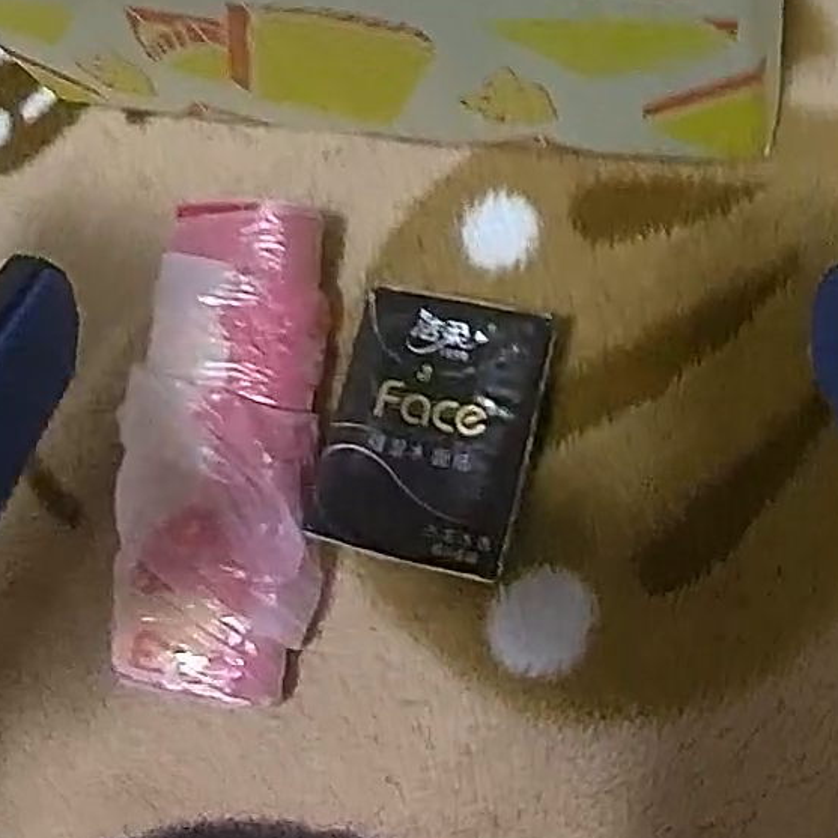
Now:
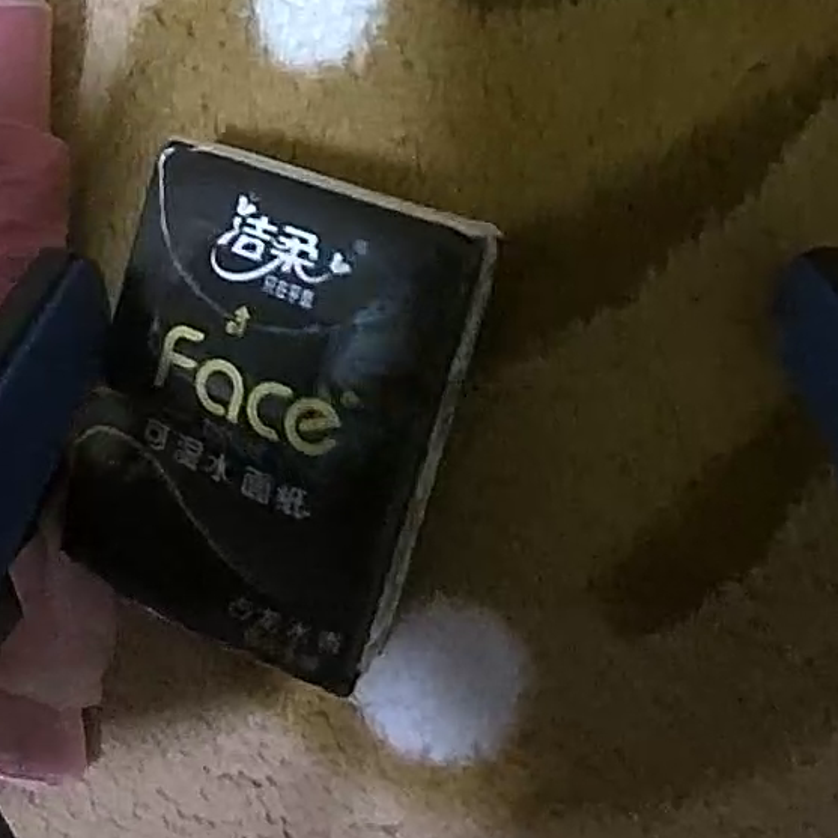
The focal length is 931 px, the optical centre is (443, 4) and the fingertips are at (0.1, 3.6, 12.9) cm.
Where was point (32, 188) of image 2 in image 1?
[306, 322]
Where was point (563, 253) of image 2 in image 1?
[620, 368]
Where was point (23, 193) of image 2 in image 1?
[300, 325]
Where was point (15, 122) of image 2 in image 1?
[299, 284]
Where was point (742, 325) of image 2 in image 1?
[724, 410]
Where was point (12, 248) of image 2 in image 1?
[291, 356]
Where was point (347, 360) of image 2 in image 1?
[489, 384]
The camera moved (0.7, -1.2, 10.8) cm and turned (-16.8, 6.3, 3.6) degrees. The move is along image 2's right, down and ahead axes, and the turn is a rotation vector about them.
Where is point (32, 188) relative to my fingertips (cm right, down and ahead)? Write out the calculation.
Same point in image 1: (306, 322)
Lens distortion: too large to triangulate
Depth ≈ 12.8 cm
Right of the camera ≈ -6.2 cm
Down from the camera ≈ 2.8 cm
From the fingertips = (right, down, depth) - fingertips = (-6.2, 2.8, 12.8) - (0.1, 3.6, 12.9) = (-6.3, -0.8, -0.1) cm
Would the fingertips close on that exact spot? no
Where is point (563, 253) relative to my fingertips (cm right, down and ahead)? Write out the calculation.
Same point in image 1: (620, 368)
Lens distortion: too large to triangulate
Depth ≈ 11.8 cm
Right of the camera ≈ 1.6 cm
Down from the camera ≈ 3.3 cm
From the fingertips = (right, down, depth) - fingertips = (1.6, 3.3, 11.8) - (0.1, 3.6, 12.9) = (1.5, -0.3, -1.1) cm
Would the fingertips close on that exact spot? yes
